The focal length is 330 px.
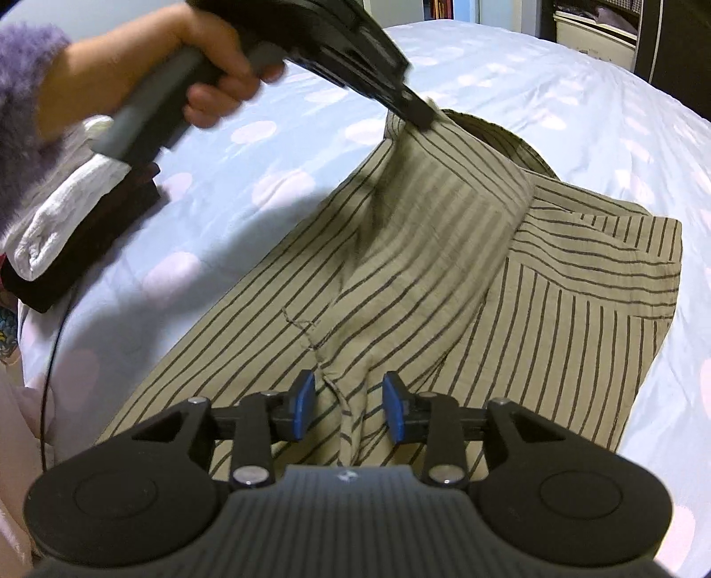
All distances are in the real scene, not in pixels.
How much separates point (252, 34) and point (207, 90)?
4.4 cm

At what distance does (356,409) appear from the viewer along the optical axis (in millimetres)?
170

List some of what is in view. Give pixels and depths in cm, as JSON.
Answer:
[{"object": "shirt", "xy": [445, 276], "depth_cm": 21.0}]

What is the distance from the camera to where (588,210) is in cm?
23.5

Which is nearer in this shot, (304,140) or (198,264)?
(198,264)

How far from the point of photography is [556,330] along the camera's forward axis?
0.186 m

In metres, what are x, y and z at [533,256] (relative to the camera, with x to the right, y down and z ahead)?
(0.134, -0.032, 0.218)

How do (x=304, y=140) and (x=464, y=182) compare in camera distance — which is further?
(x=304, y=140)

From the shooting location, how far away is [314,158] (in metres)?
0.369

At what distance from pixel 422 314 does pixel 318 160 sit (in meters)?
0.251

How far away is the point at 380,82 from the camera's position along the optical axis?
0.570ft

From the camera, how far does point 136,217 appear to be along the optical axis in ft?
1.177

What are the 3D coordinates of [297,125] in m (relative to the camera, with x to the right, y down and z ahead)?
(-0.078, -0.250, 0.430)

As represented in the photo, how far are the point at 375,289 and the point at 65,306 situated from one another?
1.237 ft

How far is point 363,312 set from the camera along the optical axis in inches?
7.77

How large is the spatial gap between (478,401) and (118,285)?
0.355m

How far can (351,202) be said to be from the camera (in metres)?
0.271
